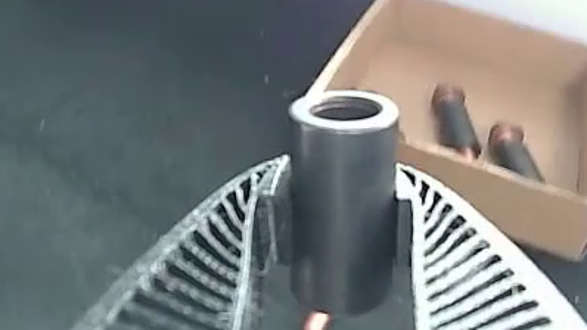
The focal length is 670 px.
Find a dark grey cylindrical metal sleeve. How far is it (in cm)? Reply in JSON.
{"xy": [344, 218], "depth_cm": 12.2}
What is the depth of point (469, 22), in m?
0.45
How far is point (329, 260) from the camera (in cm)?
12.5
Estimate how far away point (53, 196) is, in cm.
33.3
